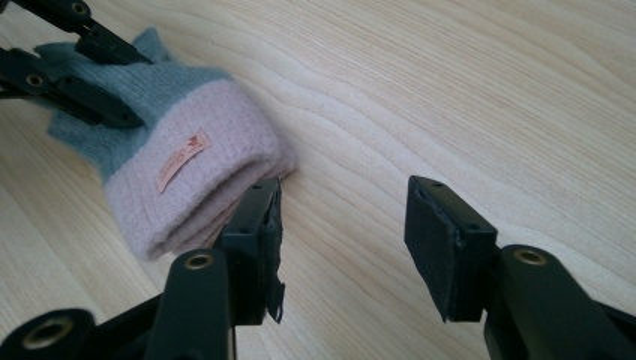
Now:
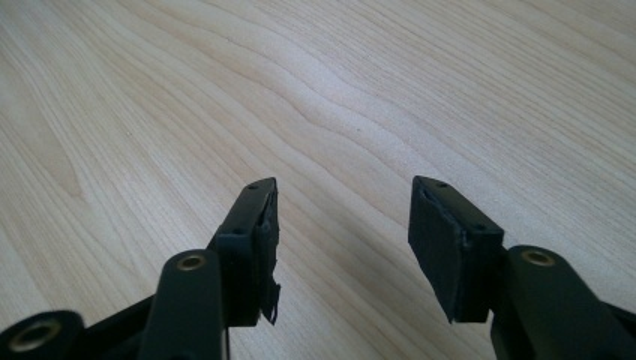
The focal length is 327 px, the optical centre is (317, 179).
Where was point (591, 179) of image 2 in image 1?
[505, 128]
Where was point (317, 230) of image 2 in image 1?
[292, 185]
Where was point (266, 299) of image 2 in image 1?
on the gripper
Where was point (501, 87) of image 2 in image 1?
[434, 65]
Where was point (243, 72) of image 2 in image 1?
[225, 68]
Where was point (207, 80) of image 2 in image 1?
hidden
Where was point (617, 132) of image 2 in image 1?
[522, 92]
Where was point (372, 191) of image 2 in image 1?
[335, 151]
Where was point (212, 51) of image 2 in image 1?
[198, 53]
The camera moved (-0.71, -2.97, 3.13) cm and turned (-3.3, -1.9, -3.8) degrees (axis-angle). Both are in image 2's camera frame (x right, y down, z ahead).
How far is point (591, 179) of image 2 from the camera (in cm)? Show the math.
Match in image 1: (505, 128)
Lens distortion: small
Corrected for the turn = (505, 128) rotated by (3.3, 1.9, 3.8) degrees = (525, 121)
Shift in x = 525 − 591 = -66 px
Pixels from centre = 525 − 317 = 208 px
Depth = (focal length × move right − pixels from centre × move ahead) ÷ shift = (327 × (-0.71) − 208 × 3.13) ÷ (-66) = (-232.17 − 651.04) ÷ (-66) = -883.21 ÷ (-66) = 13.4 cm
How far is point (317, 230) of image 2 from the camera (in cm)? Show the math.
Match in image 1: (292, 185)
Lens distortion: small
Corrected for the turn = (292, 185) rotated by (3.3, 1.9, 3.8) degrees = (303, 165)
Shift in y = 165 − 230 = -65 px
Pixels from centre = 165 − 179 = -14 px
Depth = (focal length × move down − pixels from centre × move ahead) ÷ shift = (327 × (-2.97) − (-14) × 3.13) ÷ (-65) = (-971.19 − (-43.82)) ÷ (-65) = -927.37 ÷ (-65) = 14.3 cm
